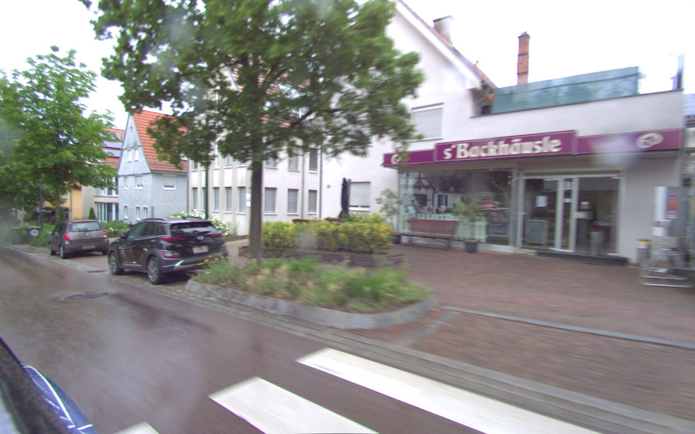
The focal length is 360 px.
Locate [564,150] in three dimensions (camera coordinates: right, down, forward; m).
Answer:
(5.82, -1.65, 9.44)

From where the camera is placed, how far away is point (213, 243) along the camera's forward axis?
9.07 meters

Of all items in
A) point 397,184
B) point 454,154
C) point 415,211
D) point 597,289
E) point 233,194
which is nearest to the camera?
point 597,289

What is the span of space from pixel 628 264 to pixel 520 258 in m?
2.38

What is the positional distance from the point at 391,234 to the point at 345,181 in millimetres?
5455

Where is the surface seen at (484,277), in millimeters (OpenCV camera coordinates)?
(3011, 1284, 7663)

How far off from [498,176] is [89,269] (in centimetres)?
1536

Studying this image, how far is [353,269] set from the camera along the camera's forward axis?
30.9 feet

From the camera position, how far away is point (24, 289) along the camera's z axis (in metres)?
8.00

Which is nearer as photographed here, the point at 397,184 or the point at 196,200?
the point at 397,184

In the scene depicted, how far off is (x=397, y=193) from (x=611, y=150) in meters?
6.88

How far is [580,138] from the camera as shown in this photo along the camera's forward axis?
9.19 metres

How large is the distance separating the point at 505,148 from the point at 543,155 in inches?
41.2

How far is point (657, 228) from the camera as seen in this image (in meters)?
9.17

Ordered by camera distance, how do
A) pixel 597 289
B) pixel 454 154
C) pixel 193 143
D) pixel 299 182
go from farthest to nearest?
pixel 299 182 → pixel 454 154 → pixel 193 143 → pixel 597 289

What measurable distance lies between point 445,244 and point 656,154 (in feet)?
19.5

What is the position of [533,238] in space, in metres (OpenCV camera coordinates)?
(6.16, 0.70, 11.64)

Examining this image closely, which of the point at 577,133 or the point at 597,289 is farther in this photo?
the point at 577,133

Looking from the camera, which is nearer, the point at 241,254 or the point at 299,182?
the point at 241,254

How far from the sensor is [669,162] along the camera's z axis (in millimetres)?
9022

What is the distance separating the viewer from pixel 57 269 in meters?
11.5

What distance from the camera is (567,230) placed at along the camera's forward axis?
12.7 metres

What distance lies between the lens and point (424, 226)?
12.9 metres
